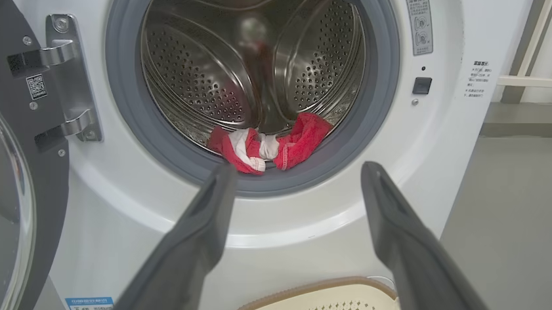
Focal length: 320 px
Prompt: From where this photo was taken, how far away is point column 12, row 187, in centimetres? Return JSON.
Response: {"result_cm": 27.7}

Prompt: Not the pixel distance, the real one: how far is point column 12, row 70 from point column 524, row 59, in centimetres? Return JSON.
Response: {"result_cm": 172.3}

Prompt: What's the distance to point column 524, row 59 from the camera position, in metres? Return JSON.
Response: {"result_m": 1.312}

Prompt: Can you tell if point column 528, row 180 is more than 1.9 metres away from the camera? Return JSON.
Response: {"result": false}

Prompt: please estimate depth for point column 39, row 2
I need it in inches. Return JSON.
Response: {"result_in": 11.8}

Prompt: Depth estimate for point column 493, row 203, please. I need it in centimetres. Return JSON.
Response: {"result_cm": 99.5}

